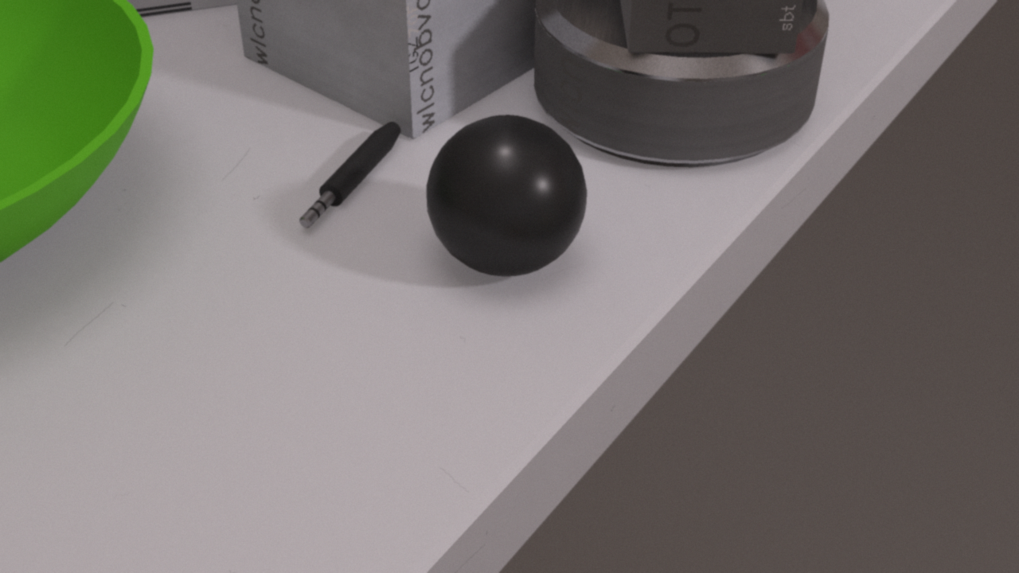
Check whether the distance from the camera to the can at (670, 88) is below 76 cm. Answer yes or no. Yes.
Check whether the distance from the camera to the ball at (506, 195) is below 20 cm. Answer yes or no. No.
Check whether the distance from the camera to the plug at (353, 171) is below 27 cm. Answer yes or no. No.
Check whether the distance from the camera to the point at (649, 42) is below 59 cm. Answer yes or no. Yes.
